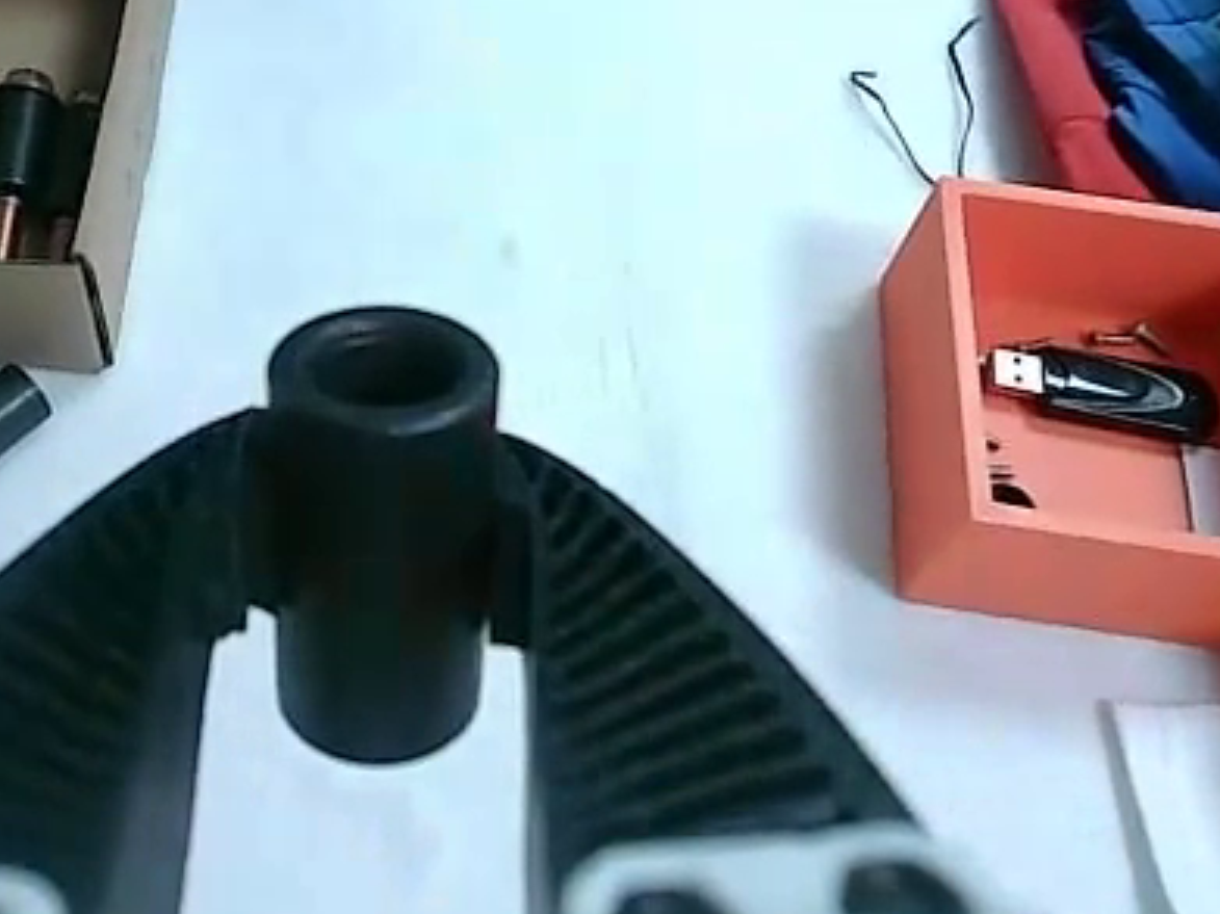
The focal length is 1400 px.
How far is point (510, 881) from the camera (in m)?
0.313
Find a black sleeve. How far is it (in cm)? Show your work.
Pixel: (385, 591)
Edge pixels: (251, 534), (500, 534)
Size in the image = 500 - 251 = 249 px
Physical size ~ 2.3 cm
Depth = focal length * physical size / size in the image = 1400 * 2.3 / 249 = 12.9 cm
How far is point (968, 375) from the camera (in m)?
0.341
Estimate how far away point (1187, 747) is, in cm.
33.6
